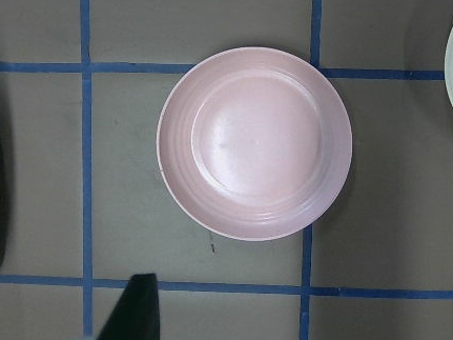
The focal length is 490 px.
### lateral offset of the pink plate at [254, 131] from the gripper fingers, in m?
0.03 metres left

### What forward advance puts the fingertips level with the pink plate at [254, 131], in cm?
36 centimetres

